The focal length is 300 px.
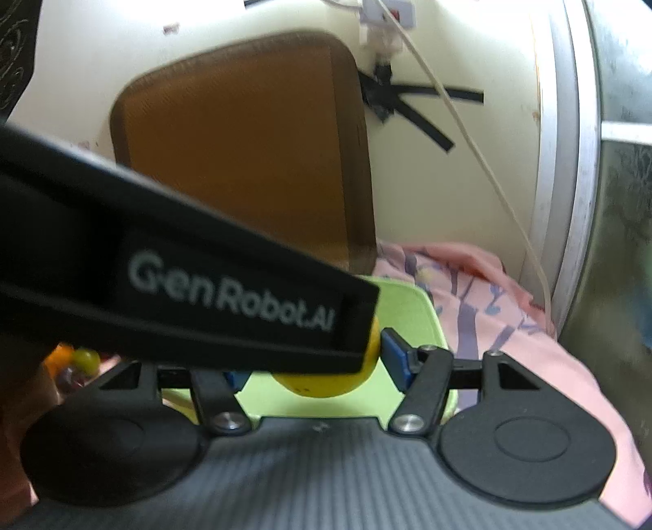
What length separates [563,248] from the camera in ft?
1.142

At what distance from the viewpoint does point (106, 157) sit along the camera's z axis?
406 millimetres

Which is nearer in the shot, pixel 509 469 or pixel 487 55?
pixel 509 469

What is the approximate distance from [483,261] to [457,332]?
14.3 cm

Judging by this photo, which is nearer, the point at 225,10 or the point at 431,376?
the point at 431,376

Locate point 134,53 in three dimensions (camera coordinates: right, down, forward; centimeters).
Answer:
(-30.1, -34.0, 34.1)

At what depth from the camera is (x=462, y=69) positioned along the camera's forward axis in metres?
0.324

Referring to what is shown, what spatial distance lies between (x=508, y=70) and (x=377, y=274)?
0.364m

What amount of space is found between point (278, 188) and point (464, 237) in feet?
0.886

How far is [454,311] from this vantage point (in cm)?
29.0

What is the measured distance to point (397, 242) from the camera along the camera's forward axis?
1.342 feet

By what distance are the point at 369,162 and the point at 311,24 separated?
8.45 inches

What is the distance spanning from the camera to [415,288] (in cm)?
24.8

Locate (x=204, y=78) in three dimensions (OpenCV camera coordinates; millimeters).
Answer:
(-156, -250, 341)

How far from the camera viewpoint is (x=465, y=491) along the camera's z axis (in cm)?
3.5

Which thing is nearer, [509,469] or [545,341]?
[509,469]

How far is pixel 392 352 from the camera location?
11.0cm
